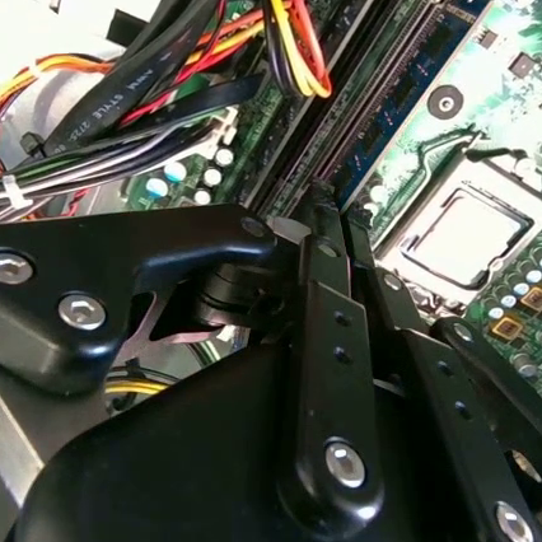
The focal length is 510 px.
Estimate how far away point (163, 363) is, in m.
0.247
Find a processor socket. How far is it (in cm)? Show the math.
Location: (477, 215)
Endpoints: (419, 284), (512, 176)
Apparent span = √((512 - 419)² + (284 - 176)²) = 143 px
Real span ≈ 5.4 cm
Distance = focal length × real span / apparent span = 510 × 5.4 / 143 = 19.3 cm
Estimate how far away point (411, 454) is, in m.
0.080
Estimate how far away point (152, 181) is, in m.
0.180
